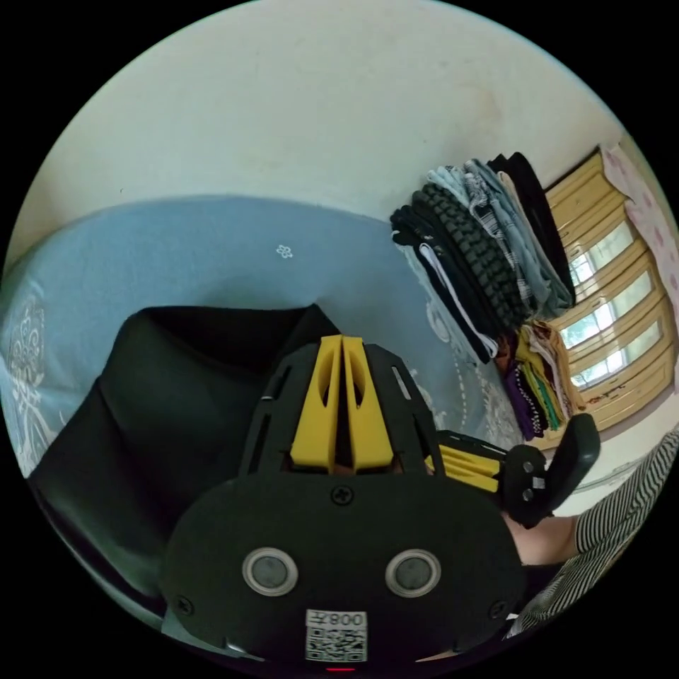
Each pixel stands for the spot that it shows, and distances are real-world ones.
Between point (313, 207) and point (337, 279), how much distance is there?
0.234 m

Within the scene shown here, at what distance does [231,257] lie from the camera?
251mm

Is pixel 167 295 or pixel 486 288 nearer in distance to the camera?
pixel 167 295

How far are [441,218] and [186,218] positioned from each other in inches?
22.84

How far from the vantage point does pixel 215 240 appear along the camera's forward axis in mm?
244

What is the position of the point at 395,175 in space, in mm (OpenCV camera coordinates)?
(151, -480, 431)

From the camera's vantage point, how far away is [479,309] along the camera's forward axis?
1.547 feet

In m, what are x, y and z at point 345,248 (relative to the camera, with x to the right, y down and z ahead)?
(0.008, -0.213, 0.412)

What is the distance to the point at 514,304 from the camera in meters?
0.397

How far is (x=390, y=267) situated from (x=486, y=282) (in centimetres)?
25.8

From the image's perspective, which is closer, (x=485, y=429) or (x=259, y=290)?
(x=259, y=290)

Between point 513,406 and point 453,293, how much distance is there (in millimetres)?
628

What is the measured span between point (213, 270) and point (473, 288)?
0.579 m

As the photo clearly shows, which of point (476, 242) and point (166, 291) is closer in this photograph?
point (166, 291)

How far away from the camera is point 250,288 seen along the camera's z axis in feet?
0.825

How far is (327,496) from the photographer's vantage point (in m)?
0.046

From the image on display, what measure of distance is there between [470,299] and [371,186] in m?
0.420

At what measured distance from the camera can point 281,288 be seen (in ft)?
0.919

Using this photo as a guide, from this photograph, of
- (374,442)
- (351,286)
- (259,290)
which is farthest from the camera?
(351,286)

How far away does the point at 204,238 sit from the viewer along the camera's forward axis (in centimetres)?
23.4

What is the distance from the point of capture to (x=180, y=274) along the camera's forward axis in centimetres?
19.9

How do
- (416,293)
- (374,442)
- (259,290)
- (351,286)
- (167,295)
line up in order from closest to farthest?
1. (374,442)
2. (167,295)
3. (259,290)
4. (351,286)
5. (416,293)

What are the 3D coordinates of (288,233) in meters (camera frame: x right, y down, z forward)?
(-0.101, -0.210, 0.333)
